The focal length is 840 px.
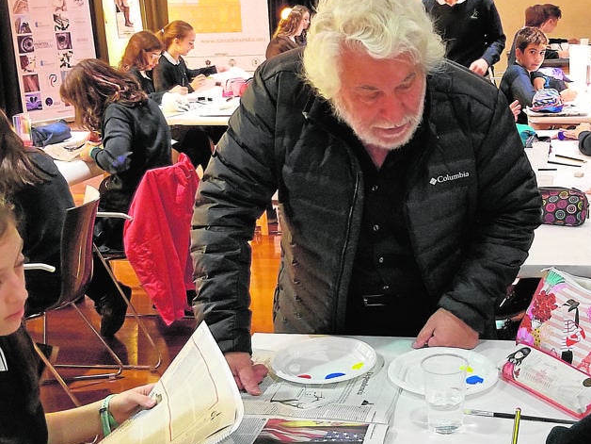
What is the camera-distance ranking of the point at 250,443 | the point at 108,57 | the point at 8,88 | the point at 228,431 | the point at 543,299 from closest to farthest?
the point at 228,431, the point at 250,443, the point at 543,299, the point at 8,88, the point at 108,57

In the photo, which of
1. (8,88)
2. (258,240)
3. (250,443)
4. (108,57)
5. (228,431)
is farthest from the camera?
(108,57)

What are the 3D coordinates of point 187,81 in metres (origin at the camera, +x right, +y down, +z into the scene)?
(-0.86, -1.14, 6.99)

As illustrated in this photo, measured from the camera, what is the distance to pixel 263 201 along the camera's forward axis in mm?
1906

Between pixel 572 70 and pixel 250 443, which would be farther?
pixel 572 70

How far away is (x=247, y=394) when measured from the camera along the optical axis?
1670 mm

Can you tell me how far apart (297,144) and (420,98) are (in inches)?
11.3

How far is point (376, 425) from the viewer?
147 cm

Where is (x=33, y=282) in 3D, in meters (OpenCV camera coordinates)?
(-1.00, 0.23, 3.37)

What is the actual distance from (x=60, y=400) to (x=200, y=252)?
78.7 inches

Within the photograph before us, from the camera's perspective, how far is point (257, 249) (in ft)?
18.0

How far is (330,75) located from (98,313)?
3033 millimetres

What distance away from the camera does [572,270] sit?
238cm

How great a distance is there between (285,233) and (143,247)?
162 centimetres

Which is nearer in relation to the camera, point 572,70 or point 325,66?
point 325,66

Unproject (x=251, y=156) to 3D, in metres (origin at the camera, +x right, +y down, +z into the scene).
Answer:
(-0.09, -0.14, 1.86)

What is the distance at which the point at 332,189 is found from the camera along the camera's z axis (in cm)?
182

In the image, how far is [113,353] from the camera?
379 centimetres

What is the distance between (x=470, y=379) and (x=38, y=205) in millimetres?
2206

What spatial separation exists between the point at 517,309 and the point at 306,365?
1437mm

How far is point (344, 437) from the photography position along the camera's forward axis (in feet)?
4.72

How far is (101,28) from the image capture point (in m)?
9.54

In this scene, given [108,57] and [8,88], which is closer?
[8,88]
